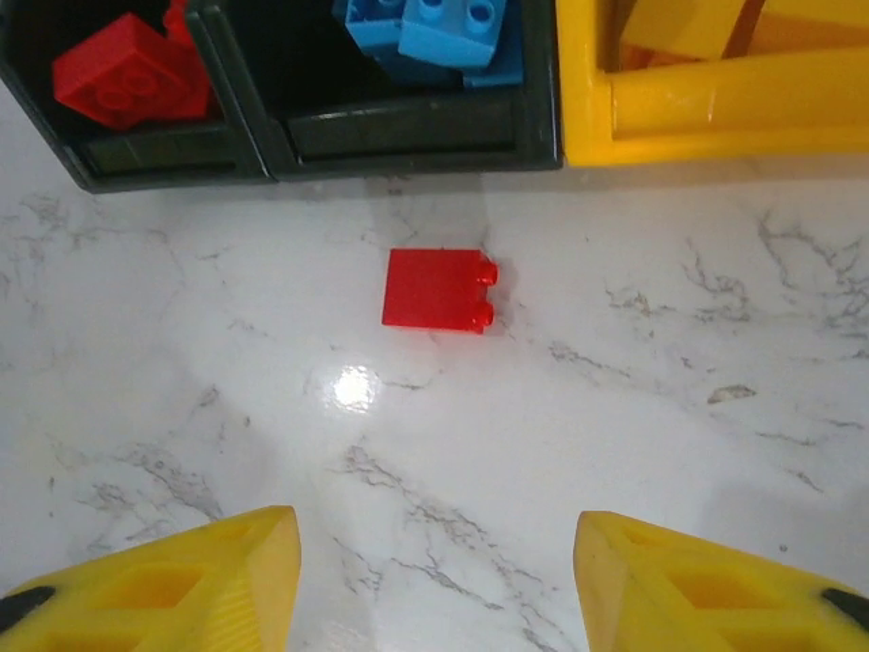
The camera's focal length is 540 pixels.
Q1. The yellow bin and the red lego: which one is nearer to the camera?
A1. yellow bin

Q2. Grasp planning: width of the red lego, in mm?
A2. 40

